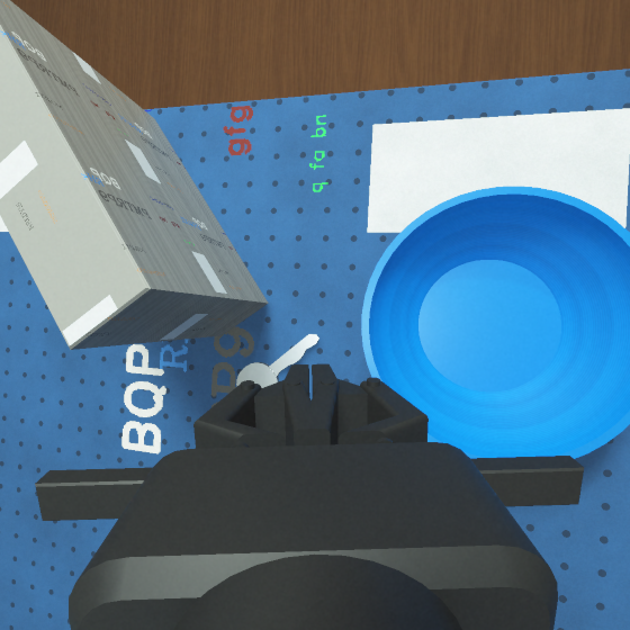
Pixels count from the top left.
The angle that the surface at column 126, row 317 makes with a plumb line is 0°.
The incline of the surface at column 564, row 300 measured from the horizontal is 42°.
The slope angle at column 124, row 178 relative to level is 90°.
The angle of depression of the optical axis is 77°.
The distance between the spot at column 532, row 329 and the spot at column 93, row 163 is 0.19m.
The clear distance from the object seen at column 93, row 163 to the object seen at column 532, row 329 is 0.06m.
